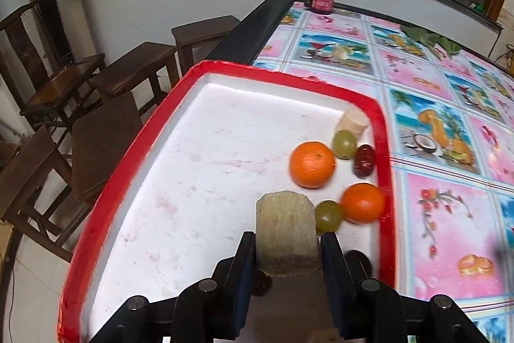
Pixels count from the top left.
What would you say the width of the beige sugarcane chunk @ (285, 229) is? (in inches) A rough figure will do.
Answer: 1 in
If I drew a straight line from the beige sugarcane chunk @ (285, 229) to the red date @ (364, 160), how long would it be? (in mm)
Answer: 124 mm
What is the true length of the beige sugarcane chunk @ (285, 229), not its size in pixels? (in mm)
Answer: 42 mm
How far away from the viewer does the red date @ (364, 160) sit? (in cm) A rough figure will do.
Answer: 21 cm
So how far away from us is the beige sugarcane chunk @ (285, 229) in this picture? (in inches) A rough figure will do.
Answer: 4 in
